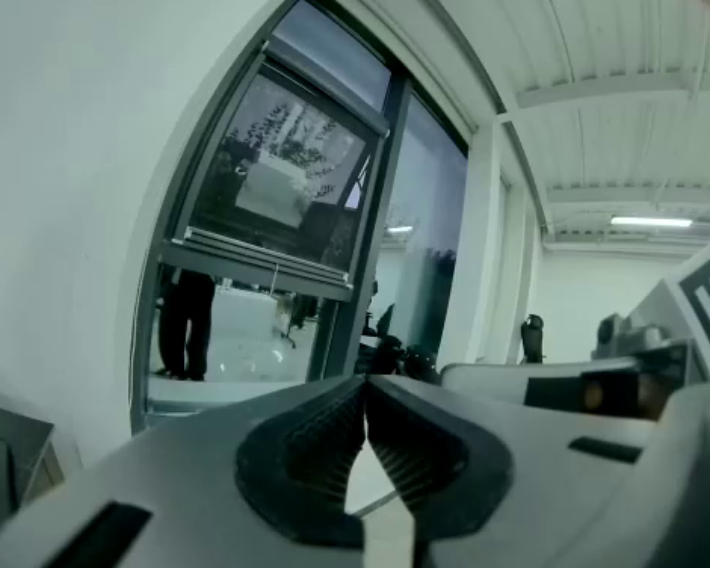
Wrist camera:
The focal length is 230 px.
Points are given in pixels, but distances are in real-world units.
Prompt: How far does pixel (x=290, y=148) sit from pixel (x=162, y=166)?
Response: 51.0 centimetres

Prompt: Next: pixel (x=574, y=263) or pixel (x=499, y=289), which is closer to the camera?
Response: Pixel (x=499, y=289)

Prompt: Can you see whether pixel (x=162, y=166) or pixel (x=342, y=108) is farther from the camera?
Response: Pixel (x=342, y=108)

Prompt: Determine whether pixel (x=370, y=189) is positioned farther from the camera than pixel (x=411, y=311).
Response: No

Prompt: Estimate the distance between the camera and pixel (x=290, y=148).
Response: 75.5 centimetres

